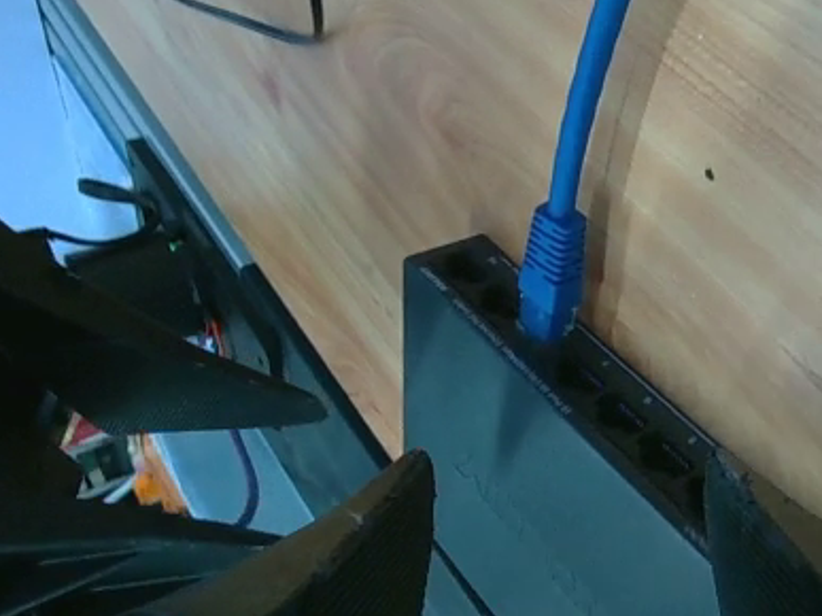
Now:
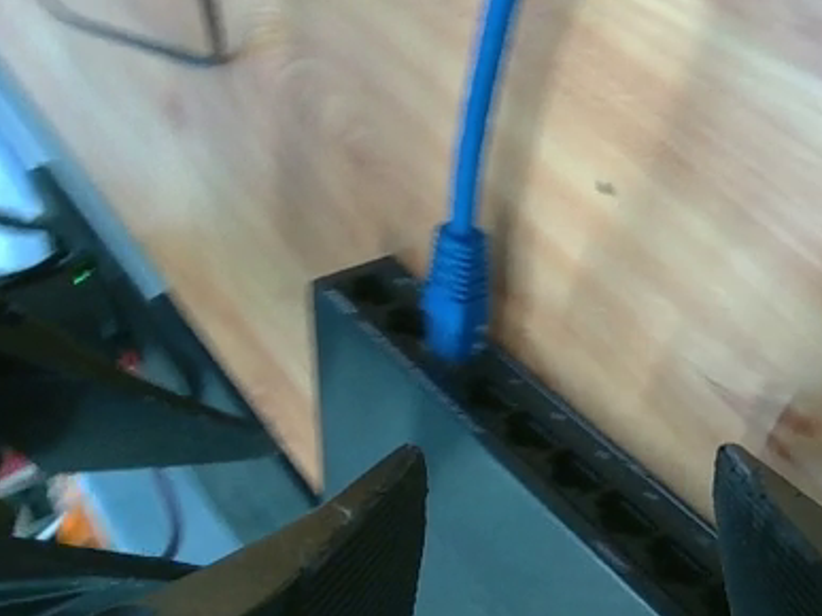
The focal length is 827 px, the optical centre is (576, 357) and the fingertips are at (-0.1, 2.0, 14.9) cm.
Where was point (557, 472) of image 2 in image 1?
[646, 455]
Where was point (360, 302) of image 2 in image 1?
[452, 280]
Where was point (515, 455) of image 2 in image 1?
[603, 437]
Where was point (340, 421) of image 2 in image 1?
[425, 397]
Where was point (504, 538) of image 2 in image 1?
[589, 518]
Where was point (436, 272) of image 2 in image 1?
[531, 252]
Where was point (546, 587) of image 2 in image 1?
[629, 567]
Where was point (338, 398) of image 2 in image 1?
[425, 374]
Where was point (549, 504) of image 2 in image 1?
[638, 487]
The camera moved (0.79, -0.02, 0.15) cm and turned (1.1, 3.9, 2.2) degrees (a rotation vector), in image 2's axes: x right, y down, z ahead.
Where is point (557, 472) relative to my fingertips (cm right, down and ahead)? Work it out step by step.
Match in image 1: (646, 455)
Lens distortion: small
Corrected for the turn = (646, 455) rotated by (-1.1, -3.9, -2.2) degrees = (594, 469)
Disparity in x = 594 - 557 = 37 px
Pixels from centre = 594 - 576 = 18 px
Depth = (focal length * move right - pixels from centre * move ahead) / disparity = (827 * 0.79 - 18 * 0.15) / 37 = (653.33 - 2.7) / 37 = 650.63 / 37 = 17.6 cm
Right of the camera = (x - centre x) * depth / focal length = (557 - 576) * 17.6 / 827 = -0.4 cm
Down from the camera = (y - centre y) * depth / focal length = (472 - 357) * 17.6 / 827 = 2.4 cm
Offset = (right, down, depth) - fingertips = (-0.4, 2.4, 17.6) - (-0.1, 2.0, 14.9) = (-0.3, 0.4, 2.7) cm
Between the fingers? no
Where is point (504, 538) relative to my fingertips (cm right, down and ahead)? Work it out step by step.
Match in image 1: (589, 518)
Lens distortion: small
Corrected for the turn = (589, 518) rotated by (-1.1, -3.9, -2.2) degrees = (539, 535)
Disparity in x = 539 - 504 = 35 px
Pixels from centre = 539 - 576 = -37 px
Depth = (focal length * move right - pixels from centre * move ahead) / disparity = (827 * 0.79 - (-37) * 0.15) / 35 = (653.33 - (-5.55)) / 35 = 658.88 / 35 = 18.8 cm
Right of the camera = (x - centre x) * depth / focal length = (504 - 576) * 18.8 / 827 = -1.6 cm
Down from the camera = (y - centre y) * depth / focal length = (538 - 357) * 18.8 / 827 = 4.1 cm
Offset = (right, down, depth) - fingertips = (-1.6, 4.1, 18.8) - (-0.1, 2.0, 14.9) = (-1.5, 2.1, 3.9) cm
Between the fingers? no
